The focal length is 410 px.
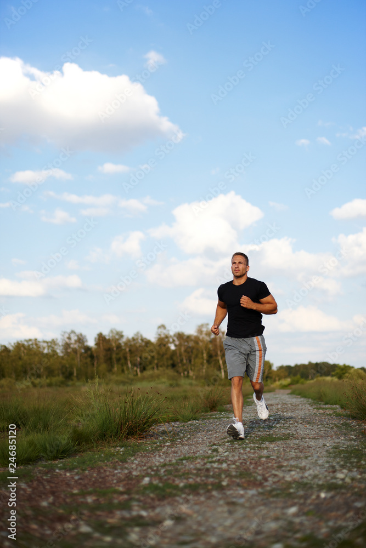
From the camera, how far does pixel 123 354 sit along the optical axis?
178 ft

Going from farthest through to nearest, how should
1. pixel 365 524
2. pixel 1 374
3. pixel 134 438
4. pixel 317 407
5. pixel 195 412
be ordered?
pixel 1 374, pixel 317 407, pixel 195 412, pixel 134 438, pixel 365 524

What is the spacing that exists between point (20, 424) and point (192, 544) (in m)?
6.54

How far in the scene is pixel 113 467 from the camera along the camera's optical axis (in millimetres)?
4527

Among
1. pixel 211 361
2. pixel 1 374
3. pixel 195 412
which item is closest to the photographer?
pixel 195 412

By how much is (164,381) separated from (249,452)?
26.3 m

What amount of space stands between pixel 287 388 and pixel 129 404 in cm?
3675

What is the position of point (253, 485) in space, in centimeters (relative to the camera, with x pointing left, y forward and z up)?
(-61, 354, -182)

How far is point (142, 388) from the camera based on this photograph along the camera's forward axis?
17828 mm

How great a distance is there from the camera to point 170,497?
3363mm

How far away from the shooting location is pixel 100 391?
289 inches

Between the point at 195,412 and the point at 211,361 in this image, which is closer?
the point at 195,412

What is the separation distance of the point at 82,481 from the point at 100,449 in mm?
1740

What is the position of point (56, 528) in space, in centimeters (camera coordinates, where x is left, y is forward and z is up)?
(87, 283, -175)

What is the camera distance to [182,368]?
52.5 meters

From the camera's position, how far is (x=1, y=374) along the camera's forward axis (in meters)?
40.4

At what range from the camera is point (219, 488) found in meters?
3.52

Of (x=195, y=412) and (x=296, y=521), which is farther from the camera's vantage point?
(x=195, y=412)

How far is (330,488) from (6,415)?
7.06m

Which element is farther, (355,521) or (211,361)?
(211,361)

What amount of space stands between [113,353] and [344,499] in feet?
173

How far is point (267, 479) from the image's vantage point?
3.71 m

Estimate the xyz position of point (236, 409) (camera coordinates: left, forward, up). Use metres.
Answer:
(-0.78, 6.02, -1.98)
